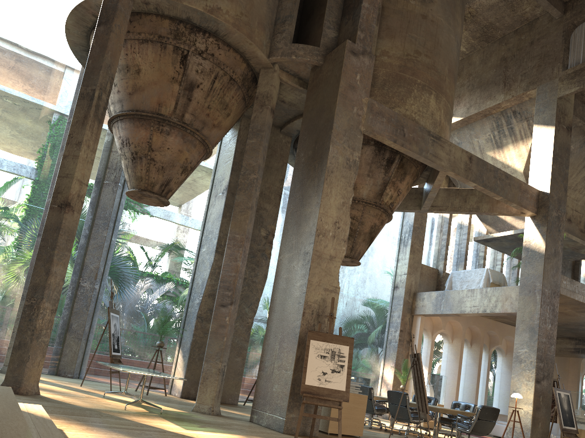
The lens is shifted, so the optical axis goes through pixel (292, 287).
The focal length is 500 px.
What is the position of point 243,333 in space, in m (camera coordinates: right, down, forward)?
(-1.11, 1.05, 11.30)

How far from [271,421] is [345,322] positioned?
167 ft

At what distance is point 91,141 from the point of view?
24.8 ft

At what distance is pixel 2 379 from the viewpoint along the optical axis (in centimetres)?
832

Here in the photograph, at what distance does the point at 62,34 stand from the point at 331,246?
22.7m

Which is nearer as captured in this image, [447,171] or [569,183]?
[447,171]

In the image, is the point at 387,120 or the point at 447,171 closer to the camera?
the point at 387,120

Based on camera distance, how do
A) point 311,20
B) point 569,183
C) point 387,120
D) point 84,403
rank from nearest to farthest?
point 84,403 < point 387,120 < point 311,20 < point 569,183

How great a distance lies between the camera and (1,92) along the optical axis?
132ft

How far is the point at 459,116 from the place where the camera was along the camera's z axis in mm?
15556

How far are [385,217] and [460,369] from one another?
728 cm

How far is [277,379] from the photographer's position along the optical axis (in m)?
7.78

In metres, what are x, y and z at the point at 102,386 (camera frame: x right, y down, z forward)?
(-3.82, 2.02, 10.08)

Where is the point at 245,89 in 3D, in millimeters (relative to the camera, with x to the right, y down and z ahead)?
(-901, -3772, 9598)

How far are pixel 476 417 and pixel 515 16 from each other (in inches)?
445

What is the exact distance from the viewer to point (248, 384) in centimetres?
4248

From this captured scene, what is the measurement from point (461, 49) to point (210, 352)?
42.5 feet

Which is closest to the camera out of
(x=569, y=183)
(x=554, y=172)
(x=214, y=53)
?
(x=214, y=53)

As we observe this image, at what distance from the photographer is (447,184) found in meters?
17.3

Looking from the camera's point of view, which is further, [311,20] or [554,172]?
[554,172]

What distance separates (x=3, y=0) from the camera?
22294 millimetres

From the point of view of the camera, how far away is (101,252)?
37.3ft

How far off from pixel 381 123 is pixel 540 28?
7.37 meters
